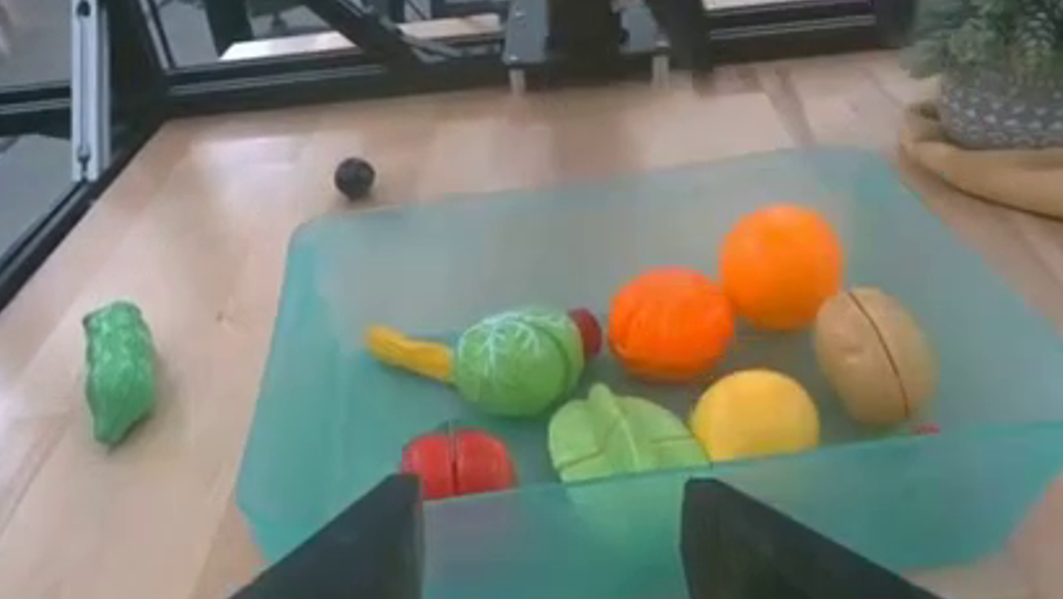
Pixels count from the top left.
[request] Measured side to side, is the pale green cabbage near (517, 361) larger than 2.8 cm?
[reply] yep
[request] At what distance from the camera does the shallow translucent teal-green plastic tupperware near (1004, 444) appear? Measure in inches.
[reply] approx. 9.1 in
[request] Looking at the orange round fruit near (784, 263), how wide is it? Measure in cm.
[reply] approx. 4.9 cm
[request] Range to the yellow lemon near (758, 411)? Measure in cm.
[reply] approx. 28.9 cm
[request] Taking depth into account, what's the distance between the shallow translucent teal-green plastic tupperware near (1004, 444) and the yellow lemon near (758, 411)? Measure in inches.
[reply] approx. 3.0 in
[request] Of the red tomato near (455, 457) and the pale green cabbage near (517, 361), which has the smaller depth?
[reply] the red tomato
